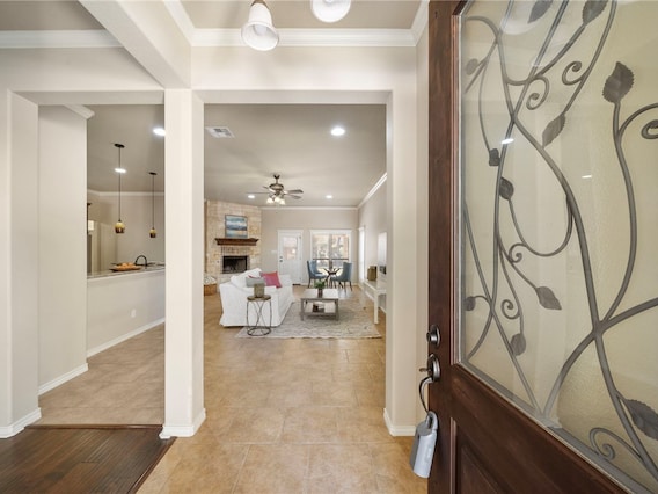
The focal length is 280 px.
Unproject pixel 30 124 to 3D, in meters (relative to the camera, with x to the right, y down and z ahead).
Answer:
(-2.21, -0.91, 2.10)

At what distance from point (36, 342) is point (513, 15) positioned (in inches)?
132

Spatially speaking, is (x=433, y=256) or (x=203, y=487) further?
(x=203, y=487)

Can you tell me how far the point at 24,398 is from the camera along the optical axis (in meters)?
2.09

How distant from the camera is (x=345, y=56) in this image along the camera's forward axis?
6.48ft

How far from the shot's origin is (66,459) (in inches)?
70.3

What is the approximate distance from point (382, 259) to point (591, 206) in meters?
6.16

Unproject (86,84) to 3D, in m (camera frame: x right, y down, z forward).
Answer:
(-1.66, -1.11, 1.94)

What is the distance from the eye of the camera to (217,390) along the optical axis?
2608 mm

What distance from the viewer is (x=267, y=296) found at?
175 inches

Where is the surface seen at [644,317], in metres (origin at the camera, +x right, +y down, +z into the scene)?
(0.53, 0.12, 0.46)

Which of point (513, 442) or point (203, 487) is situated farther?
point (203, 487)

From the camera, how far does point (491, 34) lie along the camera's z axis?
788 millimetres

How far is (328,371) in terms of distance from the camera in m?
2.99

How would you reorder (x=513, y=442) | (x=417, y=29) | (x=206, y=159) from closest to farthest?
(x=513, y=442) → (x=417, y=29) → (x=206, y=159)

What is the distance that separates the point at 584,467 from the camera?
49 cm

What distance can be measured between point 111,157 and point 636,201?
237 inches

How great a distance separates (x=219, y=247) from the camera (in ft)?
28.1

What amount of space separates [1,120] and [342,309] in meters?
5.16

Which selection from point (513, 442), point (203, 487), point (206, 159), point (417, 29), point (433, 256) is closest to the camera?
point (513, 442)

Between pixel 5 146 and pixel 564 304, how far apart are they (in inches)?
125

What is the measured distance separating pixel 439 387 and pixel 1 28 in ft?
10.9

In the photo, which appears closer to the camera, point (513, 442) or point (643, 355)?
point (643, 355)
